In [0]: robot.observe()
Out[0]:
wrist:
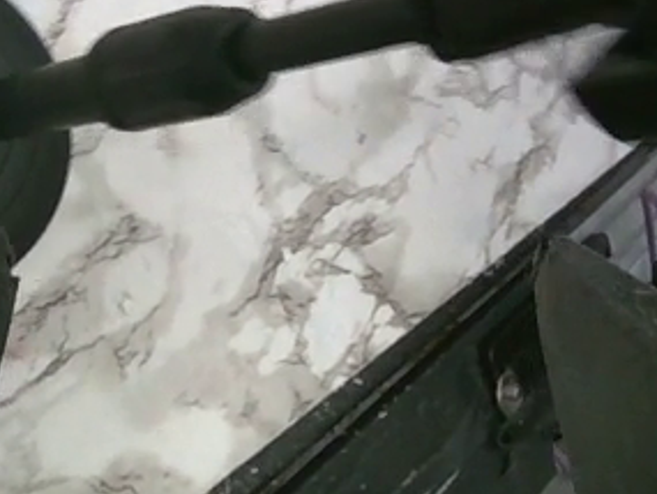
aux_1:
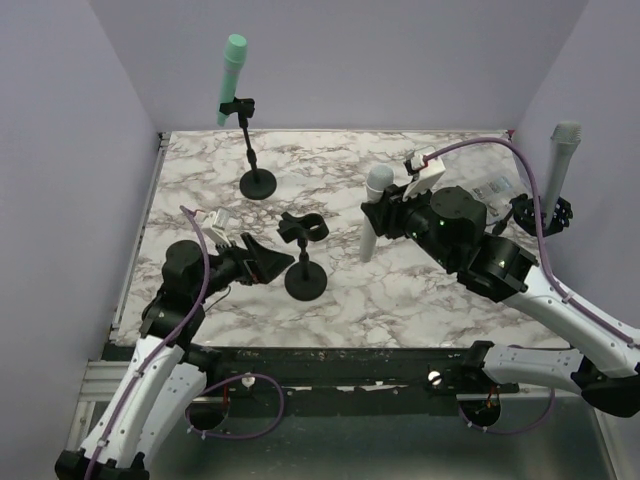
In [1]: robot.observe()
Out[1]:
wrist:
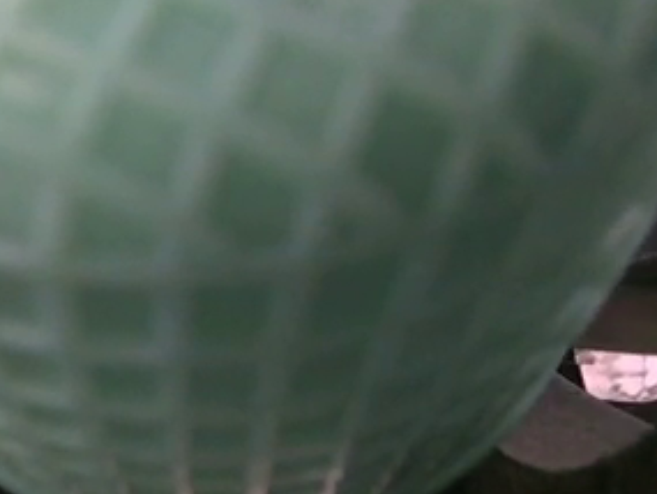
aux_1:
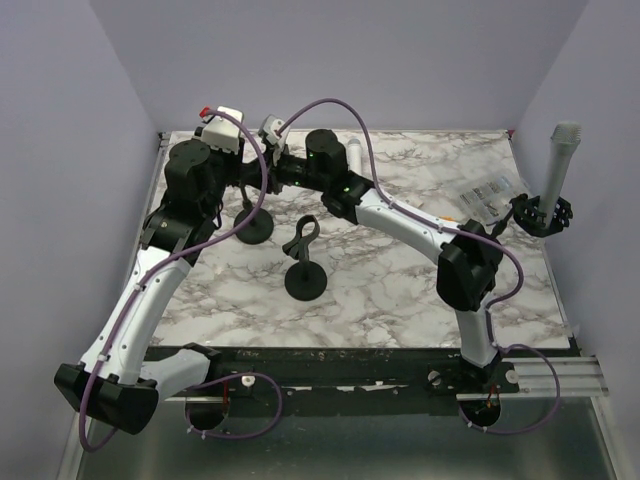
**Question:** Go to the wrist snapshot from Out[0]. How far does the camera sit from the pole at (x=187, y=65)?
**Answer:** approx. 7.1 inches

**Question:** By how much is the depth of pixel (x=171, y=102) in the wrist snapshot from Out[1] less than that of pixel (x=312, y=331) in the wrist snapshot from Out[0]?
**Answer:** 15.2 inches

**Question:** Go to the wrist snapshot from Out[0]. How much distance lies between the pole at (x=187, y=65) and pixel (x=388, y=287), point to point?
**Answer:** approx. 12.2 inches

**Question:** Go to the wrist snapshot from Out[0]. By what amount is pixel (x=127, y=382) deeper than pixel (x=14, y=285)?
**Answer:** approx. 7.7 inches

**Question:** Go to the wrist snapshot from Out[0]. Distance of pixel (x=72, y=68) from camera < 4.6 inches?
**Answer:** nope

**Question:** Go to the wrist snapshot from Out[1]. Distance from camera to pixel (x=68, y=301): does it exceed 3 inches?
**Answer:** nope

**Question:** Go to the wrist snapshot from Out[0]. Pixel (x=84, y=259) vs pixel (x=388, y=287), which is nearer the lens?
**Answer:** pixel (x=84, y=259)

